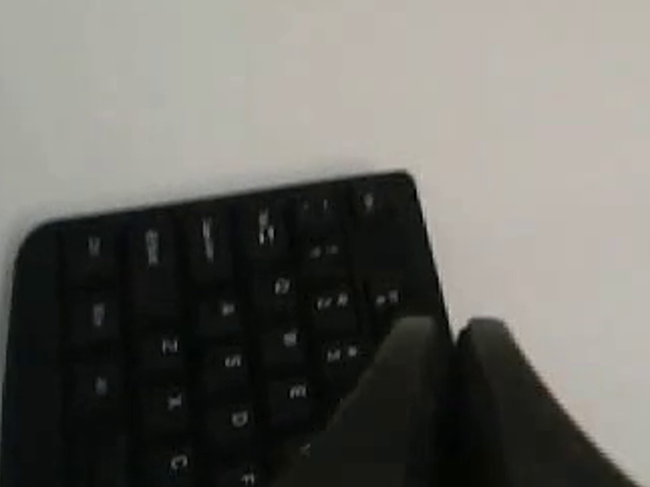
Prompt: Depth reading at the spot at (238,411)? Tell me briefly.
Response: 12.5 inches, roughly.

Prompt: From the camera, how far is the spot at (304,361)? Tell me briefly.
Response: About 12.8 inches from the camera.

Prompt: Which one is deeper in the image, the spot at (580,168) or the spot at (405,457)? Tell me briefly.
Response: The spot at (580,168), I'd say.

Prompt: what depth is the spot at (618,320) at
Tell me briefly.
Response: It's about 14.2 inches away.

Prompt: What depth does the camera see the spot at (373,212) at? Tell me briefly.
Response: 13.9 inches.

